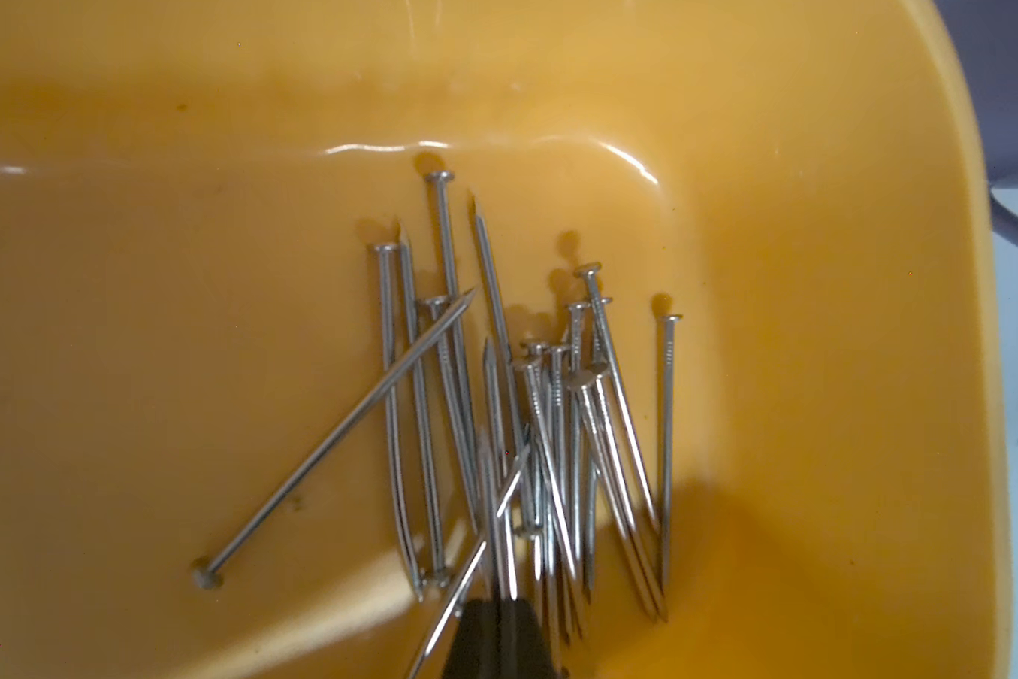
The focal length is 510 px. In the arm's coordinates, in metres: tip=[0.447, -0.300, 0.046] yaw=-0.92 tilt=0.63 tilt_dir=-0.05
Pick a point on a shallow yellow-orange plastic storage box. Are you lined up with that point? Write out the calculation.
Shallow yellow-orange plastic storage box: at (127, 104)
Spot straight below the gripper: (464, 568)
Gap right in the image ≈ -0.062 m
Gap up in the image ≈ 0.086 m
Image right, in the arm's axes = (cos(yaw), sin(yaw)) = (cos(-0.92), sin(-0.92)) = (0.606, -0.796)
Image up, in the arm's axes = (-sin(yaw), cos(yaw)) = (0.796, 0.606)
Move = gap right · image right + gap up · image up = -0.062 · (0.606, -0.796) + 0.086 · (0.796, 0.606) = (0.031, 0.101) m
Target = tip + move = (0.447, -0.300) + (0.031, 0.101) = (0.478, -0.199) m
Length of the move = √(0.031² + 0.101²) = 0.106 m
Lined up (within 0.02 m)? 0.106 ≥ 0.02, so no
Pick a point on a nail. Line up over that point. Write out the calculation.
Nail: at (207, 568)
Spot straight below the gripper: (464, 568)
Gap right in the image ≈ -0.052 m
Gap up in the image ≈ 0.008 m
Image right, in the arm's axes = (cos(yaw), sin(yaw)) = (cos(-0.92), sin(-0.92)) = (0.606, -0.796)
Image up, in the arm's axes = (-sin(yaw), cos(yaw)) = (0.796, 0.606)
Move = gap right · image right + gap up · image up = -0.052 · (0.606, -0.796) + 0.008 · (0.796, 0.606) = (-0.025, 0.046) m
Target = tip + move = (0.447, -0.300) + (-0.025, 0.046) = (0.422, -0.254) m
Length of the move = √((-0.025)² + 0.046²) = 0.052 m
Lined up to begin with (within 0.02 m)? 0.052 ≥ 0.02, so no
